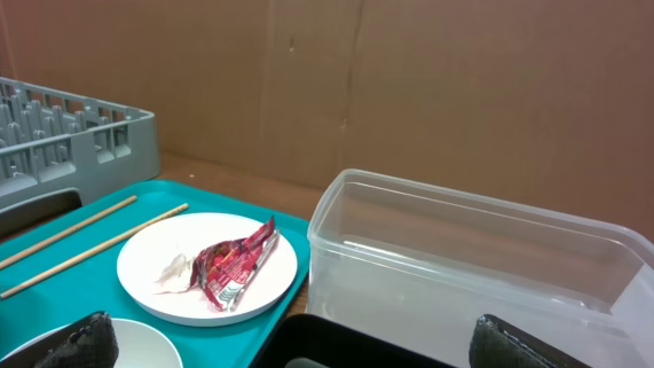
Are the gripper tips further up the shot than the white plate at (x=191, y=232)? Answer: Nope.
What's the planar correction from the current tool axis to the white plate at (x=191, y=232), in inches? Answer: Left 4.9 in / down 6.3 in.
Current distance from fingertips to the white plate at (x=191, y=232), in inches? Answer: About 15.3 in.
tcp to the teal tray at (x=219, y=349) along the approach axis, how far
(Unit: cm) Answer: About 16.3 cm.
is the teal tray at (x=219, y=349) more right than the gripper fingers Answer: Nope.
